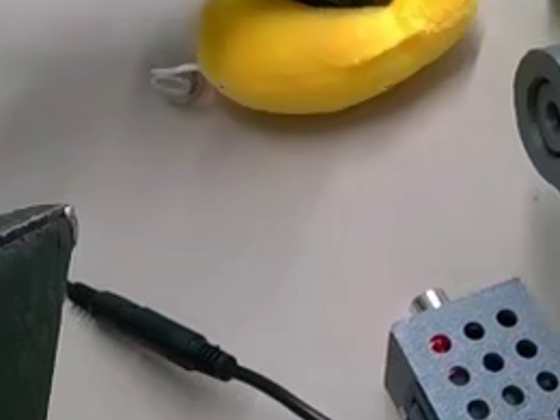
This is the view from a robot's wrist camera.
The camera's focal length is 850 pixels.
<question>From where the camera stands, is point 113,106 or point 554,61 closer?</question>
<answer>point 554,61</answer>
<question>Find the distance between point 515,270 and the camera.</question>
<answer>26.2 cm</answer>
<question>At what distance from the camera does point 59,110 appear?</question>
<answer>30.8 cm</answer>
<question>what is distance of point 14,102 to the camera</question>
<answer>31.1 cm</answer>
